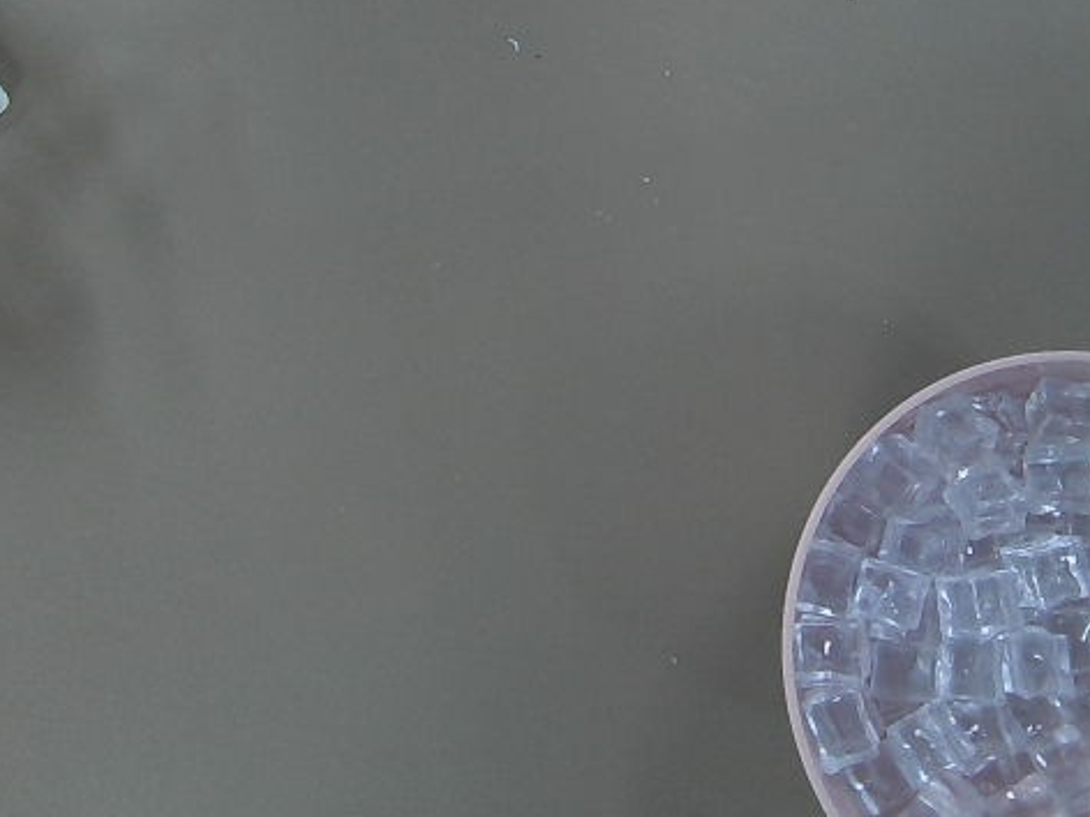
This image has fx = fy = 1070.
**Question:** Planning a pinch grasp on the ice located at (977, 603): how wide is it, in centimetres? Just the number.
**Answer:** 2.9

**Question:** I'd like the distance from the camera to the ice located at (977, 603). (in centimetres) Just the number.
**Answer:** 38.9

